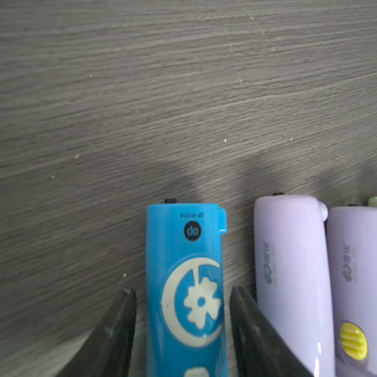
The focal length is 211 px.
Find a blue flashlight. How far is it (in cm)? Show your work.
Pixel: (184, 254)
Edges: (147, 287), (223, 287)
Size in pixels = 223 - 147 = 76 px
Actual size ~ 3.0 cm
Distance = focal length * actual size / size in pixels = 211 * 3.0 / 76 = 8.3 cm
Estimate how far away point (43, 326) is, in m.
0.097
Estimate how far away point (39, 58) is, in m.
0.106
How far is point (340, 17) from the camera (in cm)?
18.1
